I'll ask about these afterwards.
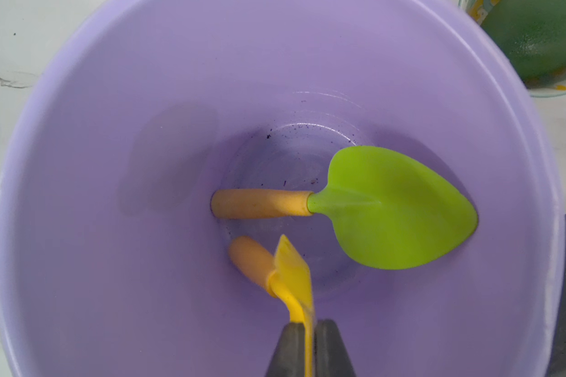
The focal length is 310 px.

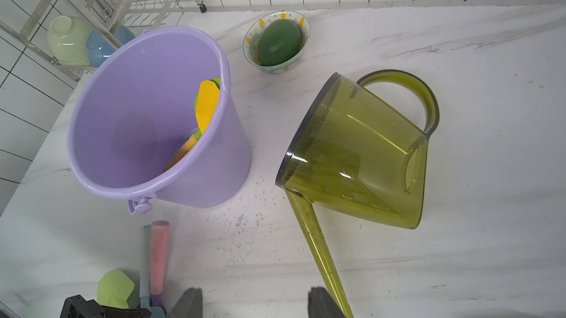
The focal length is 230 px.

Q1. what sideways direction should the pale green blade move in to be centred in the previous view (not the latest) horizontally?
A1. left

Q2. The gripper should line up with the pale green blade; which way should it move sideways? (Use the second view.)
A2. left

